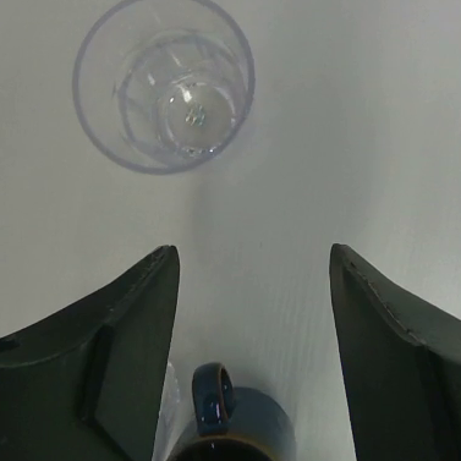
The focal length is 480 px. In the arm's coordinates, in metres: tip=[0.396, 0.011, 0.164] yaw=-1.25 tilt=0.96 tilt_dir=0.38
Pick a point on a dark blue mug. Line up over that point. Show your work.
Dark blue mug: pixel (236, 445)
Spot straight below the gripper: (275, 248)
Offset right in the image ≈ -0.014 m
Offset up in the image ≈ -0.088 m
Image right, in the arm's axes = (cos(yaw), sin(yaw)) = (cos(-1.25), sin(-1.25)) = (0.315, -0.949)
Image up, in the arm's axes = (-sin(yaw), cos(yaw)) = (0.949, 0.315)
Move = offset right × image right + offset up × image up = -0.014 × (0.315, -0.949) + (-0.088) × (0.949, 0.315) = (-0.088, -0.014) m
Goal = tip + move = (0.396, 0.011) + (-0.088, -0.014) = (0.308, -0.003) m
Length of the move = √((-0.088)² + (-0.014)²) = 0.089 m
Lined up already (within 0.02 m)? 0.089 ≥ 0.02, so no
